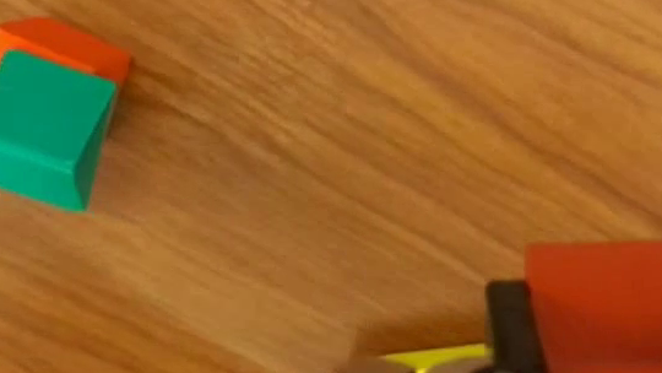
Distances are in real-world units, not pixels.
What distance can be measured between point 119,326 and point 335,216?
83 millimetres

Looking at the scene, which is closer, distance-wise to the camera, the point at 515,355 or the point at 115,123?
the point at 515,355

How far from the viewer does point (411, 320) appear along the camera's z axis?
28.9 cm

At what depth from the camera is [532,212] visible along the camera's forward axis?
0.892 feet

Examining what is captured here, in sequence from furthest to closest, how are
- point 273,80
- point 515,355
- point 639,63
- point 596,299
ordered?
point 273,80
point 639,63
point 596,299
point 515,355

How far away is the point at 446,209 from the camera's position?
0.277 m

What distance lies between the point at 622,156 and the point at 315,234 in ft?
0.322

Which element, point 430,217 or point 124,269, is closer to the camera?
point 430,217

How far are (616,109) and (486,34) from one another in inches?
1.74

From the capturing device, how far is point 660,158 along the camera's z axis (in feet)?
0.851

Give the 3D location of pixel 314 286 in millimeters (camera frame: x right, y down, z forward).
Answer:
(-5, 32, 292)

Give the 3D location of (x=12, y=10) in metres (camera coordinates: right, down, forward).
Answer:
(-0.092, -0.051, 0.286)

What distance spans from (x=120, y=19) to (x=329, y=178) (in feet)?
0.250

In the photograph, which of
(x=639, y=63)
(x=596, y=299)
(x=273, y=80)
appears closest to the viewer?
(x=596, y=299)

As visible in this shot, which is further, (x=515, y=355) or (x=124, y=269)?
(x=124, y=269)

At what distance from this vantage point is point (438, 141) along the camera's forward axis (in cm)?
27.1

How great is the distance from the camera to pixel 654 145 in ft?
0.850

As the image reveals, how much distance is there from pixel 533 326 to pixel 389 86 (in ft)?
0.454

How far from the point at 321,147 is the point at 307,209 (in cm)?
2.0

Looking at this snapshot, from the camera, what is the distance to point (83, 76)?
25.2 centimetres

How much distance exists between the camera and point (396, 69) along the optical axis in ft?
0.879

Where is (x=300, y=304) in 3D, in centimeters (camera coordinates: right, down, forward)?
(-0.9, 3.9, 29.5)

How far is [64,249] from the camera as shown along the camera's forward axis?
30.4 centimetres
